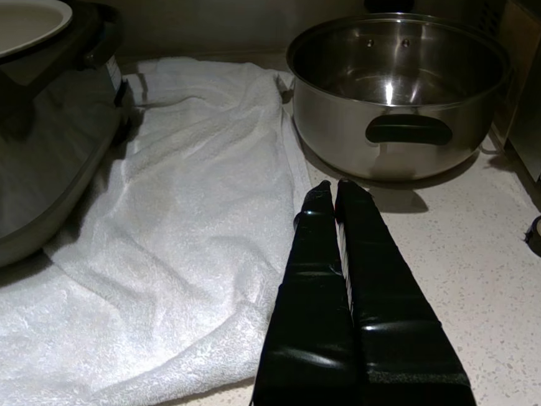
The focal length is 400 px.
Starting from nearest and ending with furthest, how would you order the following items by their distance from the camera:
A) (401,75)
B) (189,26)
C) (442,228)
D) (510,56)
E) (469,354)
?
(469,354) → (442,228) → (510,56) → (401,75) → (189,26)

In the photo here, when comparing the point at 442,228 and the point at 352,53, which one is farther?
the point at 352,53

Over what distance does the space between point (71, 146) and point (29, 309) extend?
153mm

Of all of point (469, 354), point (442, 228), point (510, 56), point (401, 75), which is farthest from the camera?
point (401, 75)

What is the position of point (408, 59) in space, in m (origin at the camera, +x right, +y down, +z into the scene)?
(0.190, -0.199, 0.544)

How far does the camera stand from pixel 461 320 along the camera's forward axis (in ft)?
1.070

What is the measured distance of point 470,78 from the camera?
49.1cm

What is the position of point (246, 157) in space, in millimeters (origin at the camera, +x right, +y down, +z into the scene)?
(-29, -57, 510)

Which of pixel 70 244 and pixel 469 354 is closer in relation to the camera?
pixel 469 354

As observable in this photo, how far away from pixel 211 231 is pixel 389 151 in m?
0.200

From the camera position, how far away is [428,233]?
398 millimetres

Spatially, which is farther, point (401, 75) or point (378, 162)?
point (401, 75)

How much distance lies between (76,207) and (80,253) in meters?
0.063

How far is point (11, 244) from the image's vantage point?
1.186 feet

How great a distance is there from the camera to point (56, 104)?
382mm

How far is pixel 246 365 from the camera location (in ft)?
0.982

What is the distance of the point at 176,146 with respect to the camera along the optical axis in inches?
20.92

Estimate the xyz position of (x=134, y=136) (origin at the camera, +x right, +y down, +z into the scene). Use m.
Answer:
(-0.176, -0.087, 0.546)

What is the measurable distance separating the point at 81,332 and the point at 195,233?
0.439 feet

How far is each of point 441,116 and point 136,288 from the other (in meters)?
0.325

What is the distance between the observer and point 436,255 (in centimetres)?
37.7

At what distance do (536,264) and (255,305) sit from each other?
0.267 metres

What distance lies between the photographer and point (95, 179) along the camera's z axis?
1.580 ft
